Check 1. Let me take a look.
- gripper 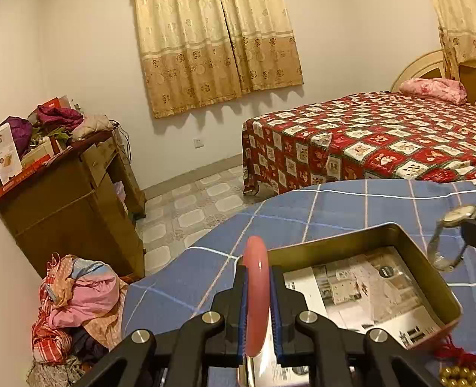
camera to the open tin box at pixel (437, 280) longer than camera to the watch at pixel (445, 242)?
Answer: No
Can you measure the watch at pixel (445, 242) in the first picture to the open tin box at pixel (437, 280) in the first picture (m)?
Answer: About 0.126 meters
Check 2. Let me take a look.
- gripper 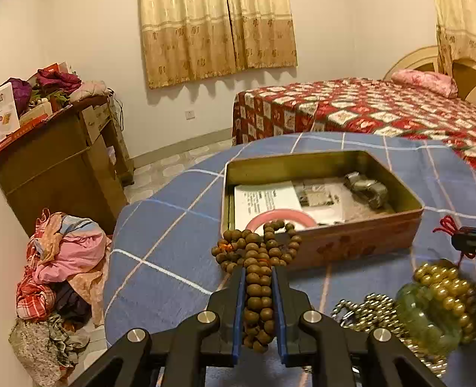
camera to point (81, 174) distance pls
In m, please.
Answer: About 0.902 meters
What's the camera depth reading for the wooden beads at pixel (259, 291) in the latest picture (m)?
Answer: About 0.103 meters
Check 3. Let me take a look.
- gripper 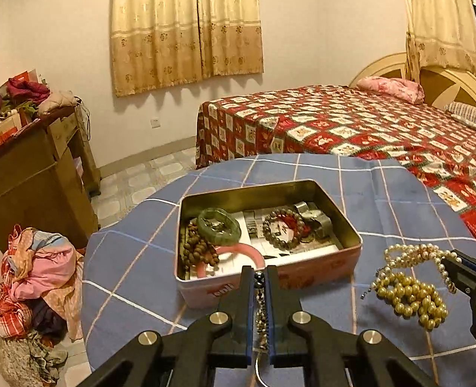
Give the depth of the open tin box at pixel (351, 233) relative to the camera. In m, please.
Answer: About 0.246 meters
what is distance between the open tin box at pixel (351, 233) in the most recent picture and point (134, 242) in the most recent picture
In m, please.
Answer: About 0.292 meters
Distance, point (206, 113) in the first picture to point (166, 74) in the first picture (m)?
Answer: About 0.554 meters
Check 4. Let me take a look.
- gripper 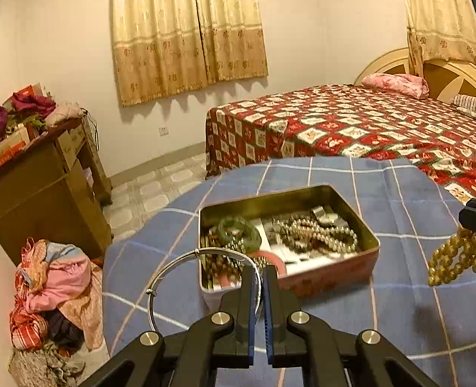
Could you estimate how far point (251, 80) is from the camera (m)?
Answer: About 2.343 meters
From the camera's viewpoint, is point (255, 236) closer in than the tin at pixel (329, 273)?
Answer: No
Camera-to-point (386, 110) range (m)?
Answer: About 0.997 meters
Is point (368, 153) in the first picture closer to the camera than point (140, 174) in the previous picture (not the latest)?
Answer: Yes
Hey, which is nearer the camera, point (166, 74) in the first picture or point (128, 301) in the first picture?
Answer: Point (128, 301) in the first picture
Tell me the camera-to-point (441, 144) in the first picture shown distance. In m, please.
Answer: About 0.482 meters
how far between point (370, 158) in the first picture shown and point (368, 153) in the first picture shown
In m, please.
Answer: About 0.029 meters
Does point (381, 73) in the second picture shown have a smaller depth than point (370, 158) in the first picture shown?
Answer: No
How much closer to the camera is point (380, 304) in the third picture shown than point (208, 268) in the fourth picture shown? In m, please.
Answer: 0.069 meters
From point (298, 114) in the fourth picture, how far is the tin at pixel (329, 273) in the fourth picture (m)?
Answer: About 0.852 meters
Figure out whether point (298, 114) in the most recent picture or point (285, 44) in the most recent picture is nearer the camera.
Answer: Point (298, 114) in the most recent picture
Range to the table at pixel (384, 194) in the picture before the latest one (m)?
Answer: About 0.362 meters
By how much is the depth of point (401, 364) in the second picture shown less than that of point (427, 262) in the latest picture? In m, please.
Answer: 0.181 meters
